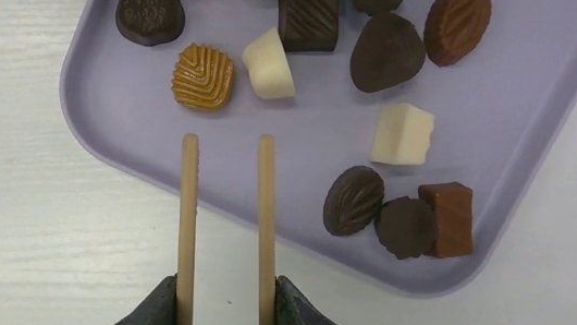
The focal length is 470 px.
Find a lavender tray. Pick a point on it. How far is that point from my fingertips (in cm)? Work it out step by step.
Where the fingertips would meet: pixel (225, 284), depth ≈ 15.0 cm
Lavender tray: pixel (533, 88), depth ≈ 22.5 cm
Forward = object depth - fingertip depth = 22.5 - 15.0 = 7.5 cm
Right of the fingertips ≈ 14.8 cm
Down from the fingertips ≈ -8.5 cm
Straight-line distance = sqrt(forward^2 + right^2 + down^2) = sqrt(7.5^2 + 14.8^2 + (-8.5)^2) = 18.6 cm
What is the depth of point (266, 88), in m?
0.20
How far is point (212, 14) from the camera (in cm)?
21.5
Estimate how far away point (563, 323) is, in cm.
24.9
